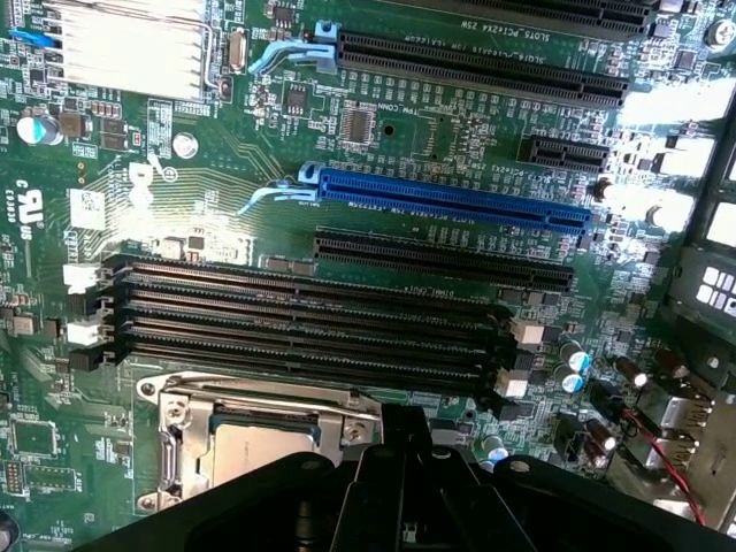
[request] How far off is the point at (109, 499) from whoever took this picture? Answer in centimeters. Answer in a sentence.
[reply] Relative to the camera, the point at (109, 499) sits at a depth of 19.0 cm.
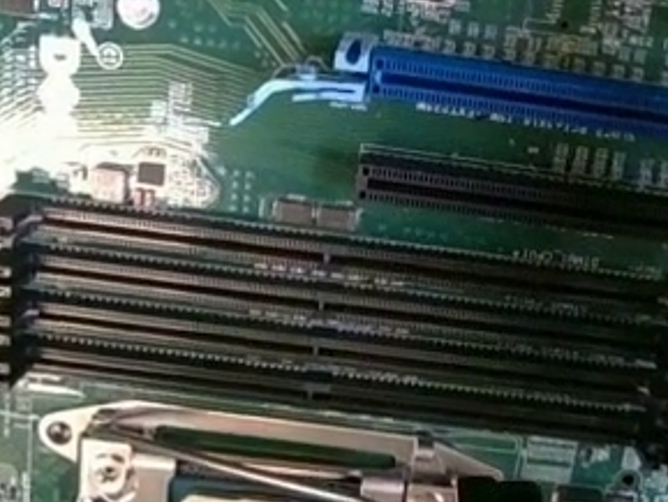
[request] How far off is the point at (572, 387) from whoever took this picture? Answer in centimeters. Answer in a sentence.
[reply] Relative to the camera, the point at (572, 387) sits at a depth of 19.0 cm.
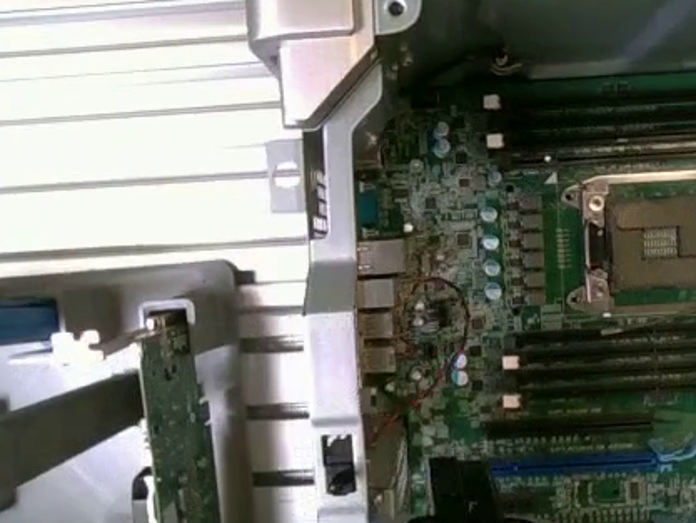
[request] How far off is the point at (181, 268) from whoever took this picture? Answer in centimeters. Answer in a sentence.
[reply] Relative to the camera, the point at (181, 268) sits at a depth of 38.9 cm.
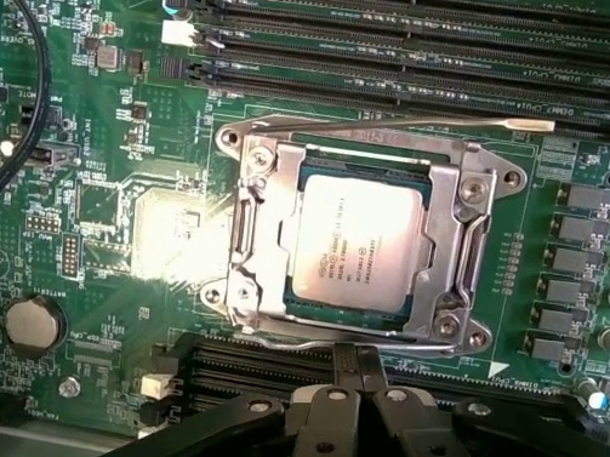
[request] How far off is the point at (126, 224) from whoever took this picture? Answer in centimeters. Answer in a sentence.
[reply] Relative to the camera, the point at (126, 224) sits at a depth of 17.3 cm.
